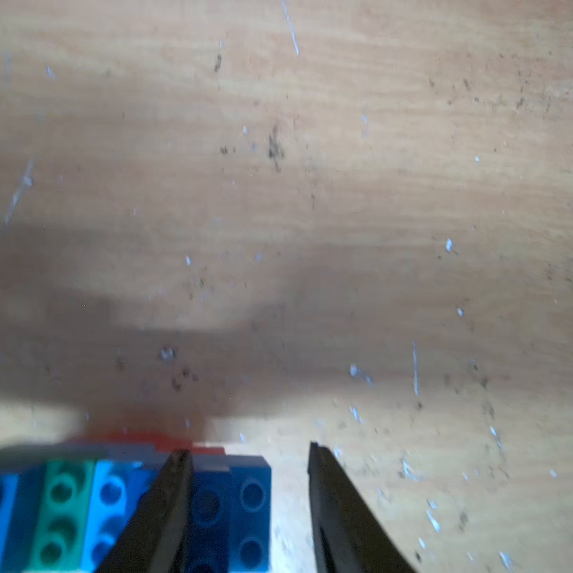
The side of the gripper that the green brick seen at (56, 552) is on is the left.
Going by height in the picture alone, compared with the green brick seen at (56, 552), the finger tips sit higher.
